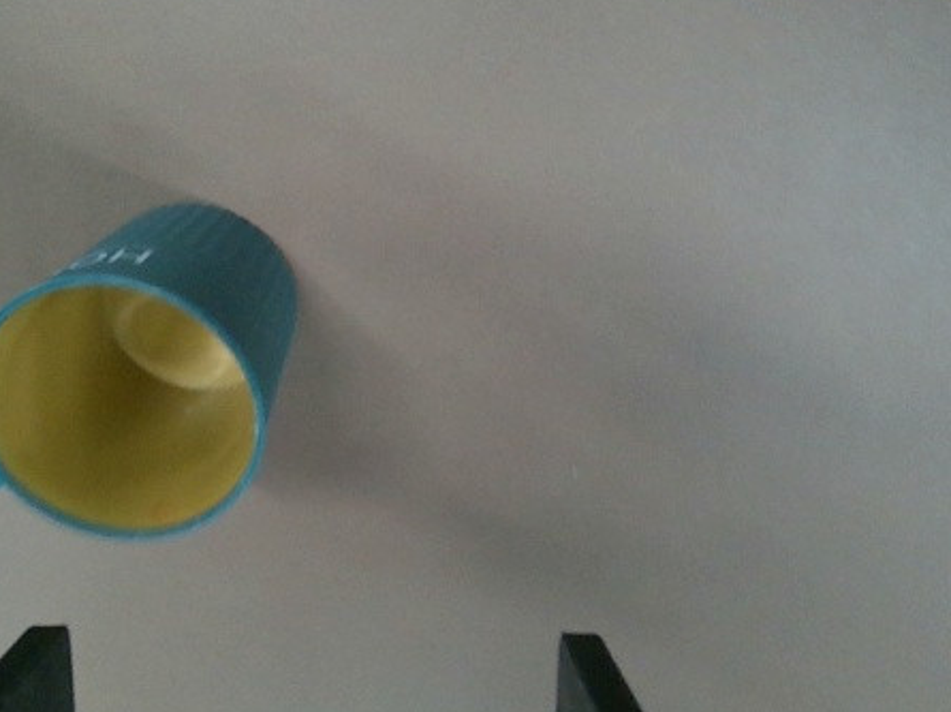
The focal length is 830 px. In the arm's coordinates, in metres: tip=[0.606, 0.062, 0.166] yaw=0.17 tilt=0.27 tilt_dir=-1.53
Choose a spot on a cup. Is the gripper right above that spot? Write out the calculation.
Cup: pixel (122, 385)
Spot straight below the gripper: (358, 345)
Error right in the picture ≈ -0.084 m
Error up in the picture ≈ -0.007 m
Picture right, in the arm's axes = (cos(yaw), sin(yaw)) = (cos(0.17), sin(0.17)) = (0.986, 0.169)
Picture up, in the arm's axes = (-sin(yaw), cos(yaw)) = (-0.169, 0.986)
Move = error right × picture right + error up × picture up = -0.084 × (0.986, 0.169) + (-0.007) × (-0.169, 0.986) = (-0.082, -0.021) m
New position = tip + move = (0.606, 0.062) + (-0.082, -0.021) = (0.524, 0.041) m
Distance to move = √((-0.082)² + (-0.021)²) = 0.085 m
Lined up (within 0.02 m)? 0.085 ≥ 0.02, so no
